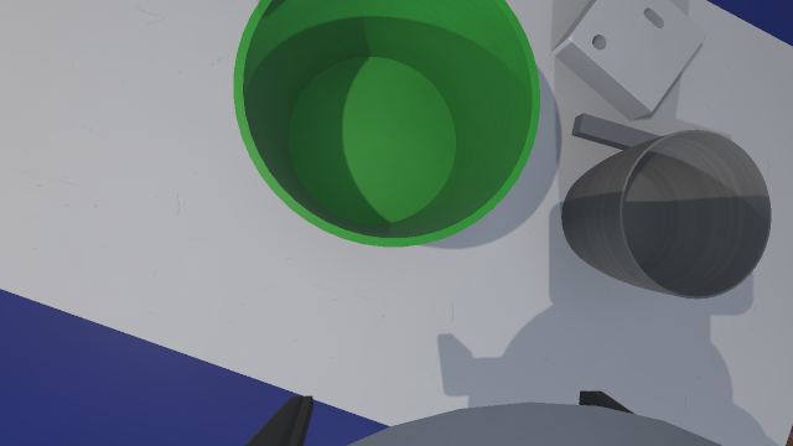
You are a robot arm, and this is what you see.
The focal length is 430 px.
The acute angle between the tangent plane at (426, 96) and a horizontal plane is 0 degrees.
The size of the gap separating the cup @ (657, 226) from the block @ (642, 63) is 28 mm.
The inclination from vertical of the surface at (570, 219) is 12 degrees.
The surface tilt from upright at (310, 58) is 7 degrees.
